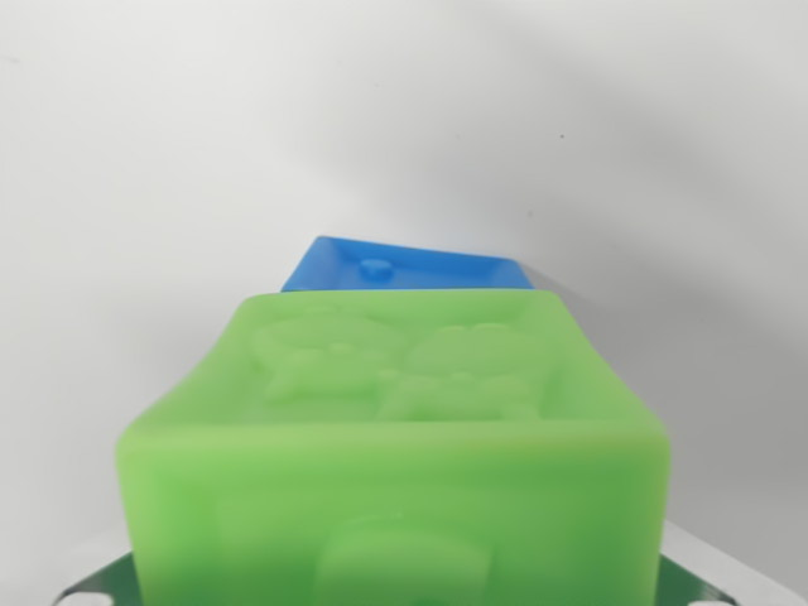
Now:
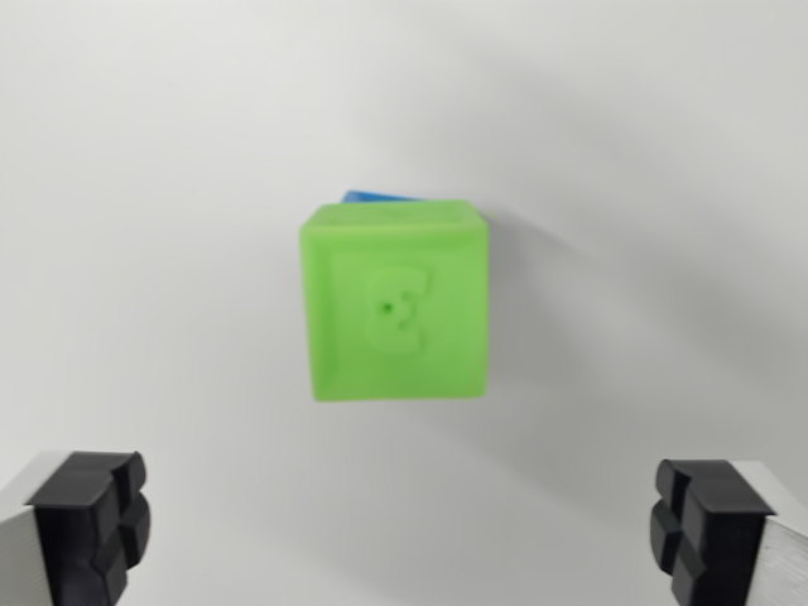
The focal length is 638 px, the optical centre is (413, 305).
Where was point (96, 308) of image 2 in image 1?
out of view
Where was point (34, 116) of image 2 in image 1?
out of view
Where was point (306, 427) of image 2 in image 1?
out of view
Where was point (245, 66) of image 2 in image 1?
[130, 22]
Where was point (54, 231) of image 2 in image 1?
out of view
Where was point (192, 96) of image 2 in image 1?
[41, 77]
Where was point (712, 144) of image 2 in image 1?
out of view
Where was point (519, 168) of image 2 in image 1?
[611, 199]
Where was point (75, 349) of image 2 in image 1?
out of view
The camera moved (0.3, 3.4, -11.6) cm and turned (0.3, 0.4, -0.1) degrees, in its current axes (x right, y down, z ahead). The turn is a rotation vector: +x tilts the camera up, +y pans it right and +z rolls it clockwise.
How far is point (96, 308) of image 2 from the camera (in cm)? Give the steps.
In image 1: out of view, so can't triangulate
Estimated depth ~ 29.5 cm
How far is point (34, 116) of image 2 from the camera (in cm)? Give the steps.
In image 1: out of view, so can't triangulate
Estimated depth ~ 27.0 cm
